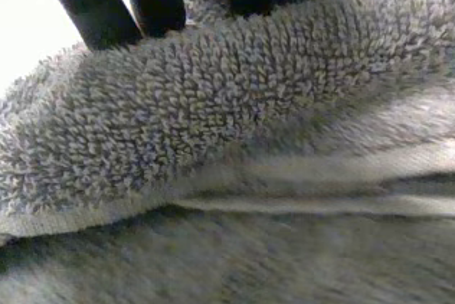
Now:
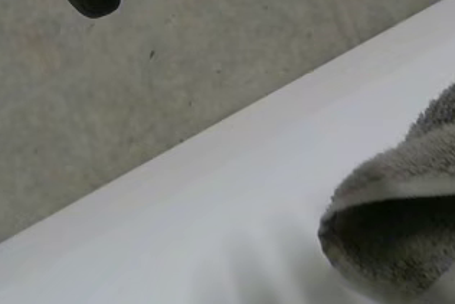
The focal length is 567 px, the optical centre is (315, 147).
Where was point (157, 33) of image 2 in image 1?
out of view
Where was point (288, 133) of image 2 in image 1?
out of view
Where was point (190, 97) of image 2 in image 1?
out of view
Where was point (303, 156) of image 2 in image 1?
out of view
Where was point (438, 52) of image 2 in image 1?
out of view
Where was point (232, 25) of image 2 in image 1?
out of view
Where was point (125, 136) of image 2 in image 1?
out of view
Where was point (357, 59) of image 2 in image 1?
out of view
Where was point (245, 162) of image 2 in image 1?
out of view
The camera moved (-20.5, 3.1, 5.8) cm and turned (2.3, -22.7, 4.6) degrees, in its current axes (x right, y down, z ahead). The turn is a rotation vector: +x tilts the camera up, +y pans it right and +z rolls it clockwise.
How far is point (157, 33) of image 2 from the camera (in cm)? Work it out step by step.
Match in image 1: out of view, so can't triangulate
Depth ≈ 59.2 cm
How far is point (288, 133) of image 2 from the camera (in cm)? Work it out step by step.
Match in image 1: out of view, so can't triangulate
Depth ≈ 48.3 cm
